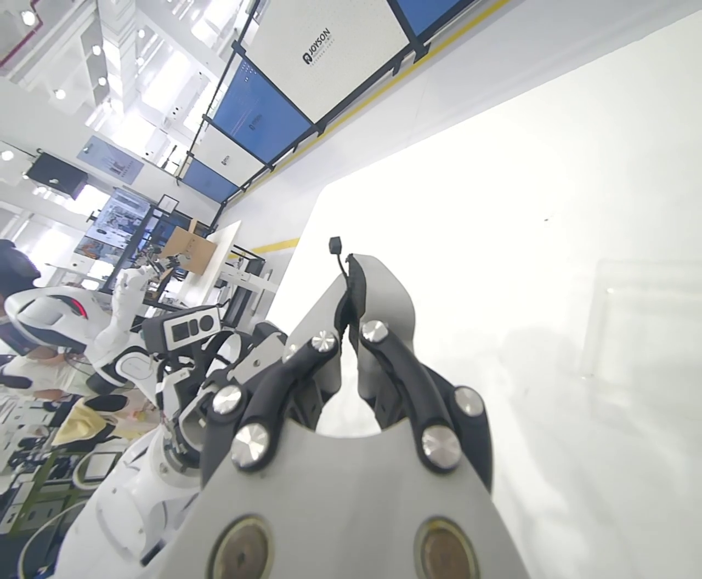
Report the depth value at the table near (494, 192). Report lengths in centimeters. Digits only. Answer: 32.7
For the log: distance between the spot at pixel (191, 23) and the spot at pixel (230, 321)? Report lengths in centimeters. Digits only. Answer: 492.6
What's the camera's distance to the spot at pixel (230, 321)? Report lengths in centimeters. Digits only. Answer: 203.5
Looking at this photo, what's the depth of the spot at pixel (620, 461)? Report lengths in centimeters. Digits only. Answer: 17.2
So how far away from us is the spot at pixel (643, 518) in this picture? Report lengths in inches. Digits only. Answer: 6.1
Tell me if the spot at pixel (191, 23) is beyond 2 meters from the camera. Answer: yes
